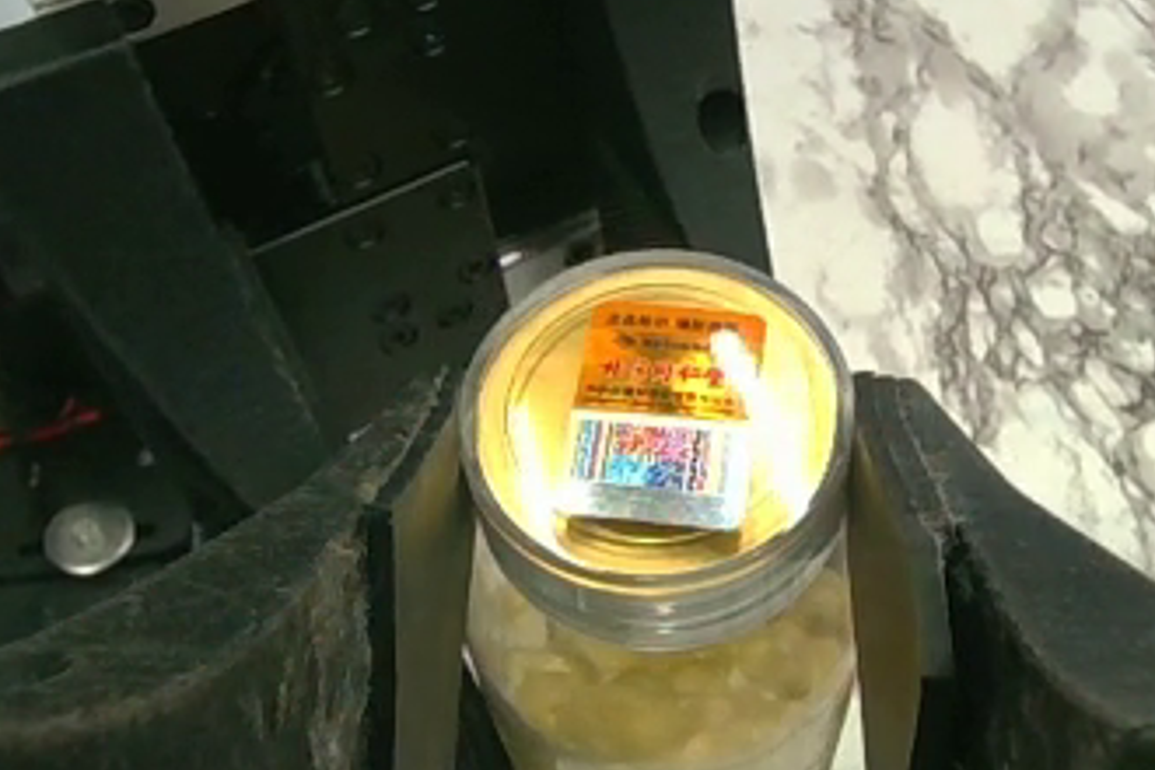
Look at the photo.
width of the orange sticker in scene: 1.7cm
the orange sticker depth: 14.0cm
